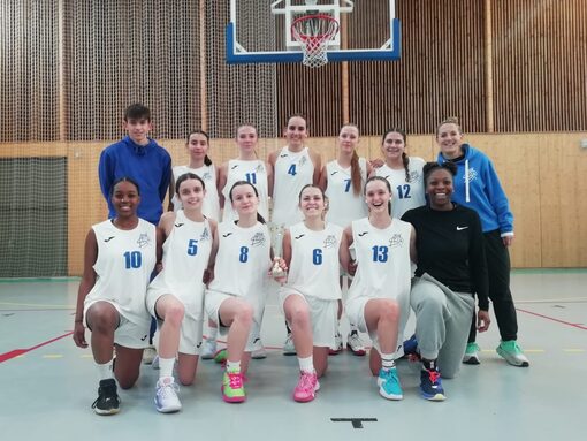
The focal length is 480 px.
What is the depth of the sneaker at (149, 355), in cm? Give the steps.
Edge pixels: (149, 346), (149, 364)
Actual size across the view ≈ 14.4 cm
Size in the image = 364 - 346 = 18 px
Distance = focal length * actual size / size in the image = 480 * 14.4 / 18 = 384.0 cm
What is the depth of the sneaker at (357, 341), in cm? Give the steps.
Edge pixels: (350, 331), (363, 356)
Actual size across the view ≈ 23.5 cm
Size in the image = sqrt((363 - 350)^2 + (356 - 331)^2) = 28 px
Distance = focal length * actual size / size in the image = 480 * 23.5 / 28 = 402.9 cm
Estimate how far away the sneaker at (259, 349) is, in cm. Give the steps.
Edge pixels: (258, 337), (258, 359)
Actual size across the view ≈ 17.7 cm
Size in the image = 359 - 337 = 22 px
Distance = focal length * actual size / size in the image = 480 * 17.7 / 22 = 386.2 cm
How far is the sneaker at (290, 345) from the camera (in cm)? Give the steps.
Edge pixels: (289, 332), (289, 355)
Actual size across the view ≈ 19.5 cm
Size in the image = 355 - 332 = 23 px
Distance = focal length * actual size / size in the image = 480 * 19.5 / 23 = 407.0 cm
